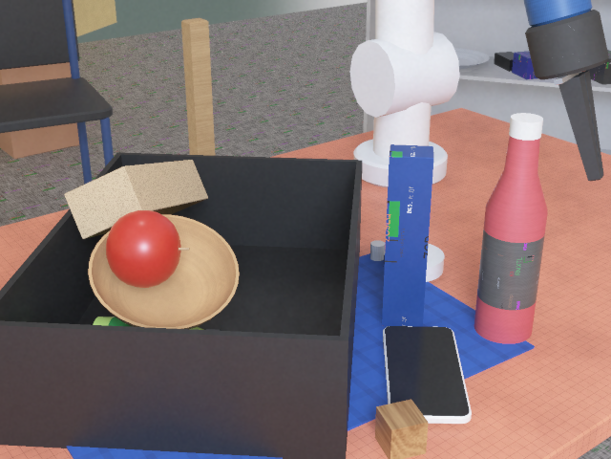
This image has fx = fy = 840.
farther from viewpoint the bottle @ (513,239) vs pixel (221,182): pixel (221,182)
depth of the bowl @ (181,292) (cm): 84
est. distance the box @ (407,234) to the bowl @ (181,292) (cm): 23
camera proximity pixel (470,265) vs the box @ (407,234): box @ (407,234)
